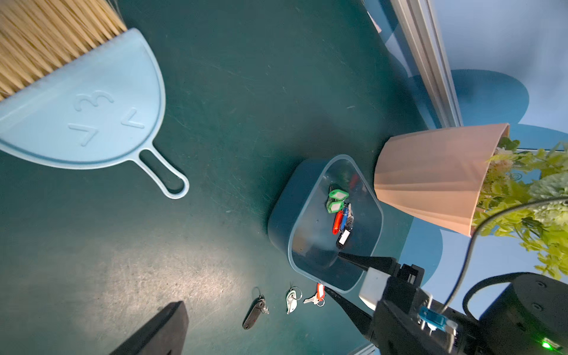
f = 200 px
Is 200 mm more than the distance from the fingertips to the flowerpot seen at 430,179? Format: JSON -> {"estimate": false}
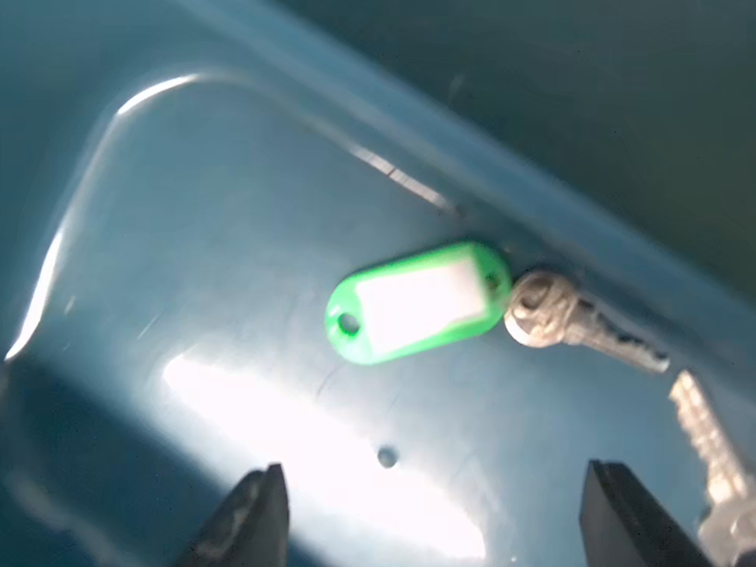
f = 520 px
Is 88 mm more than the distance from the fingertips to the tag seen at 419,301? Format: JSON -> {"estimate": true}
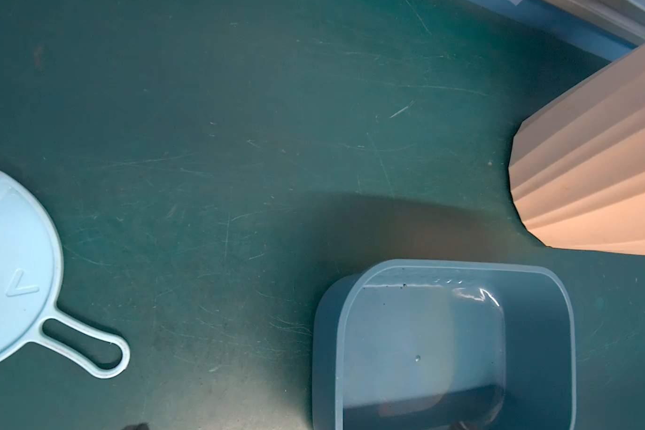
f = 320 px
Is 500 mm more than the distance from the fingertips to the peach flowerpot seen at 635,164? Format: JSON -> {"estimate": true}
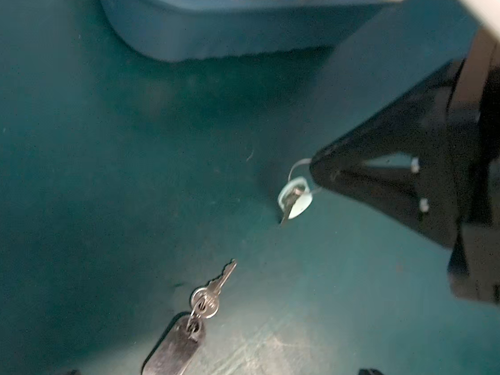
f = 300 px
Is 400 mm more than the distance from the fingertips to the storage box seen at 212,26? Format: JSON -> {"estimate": true}
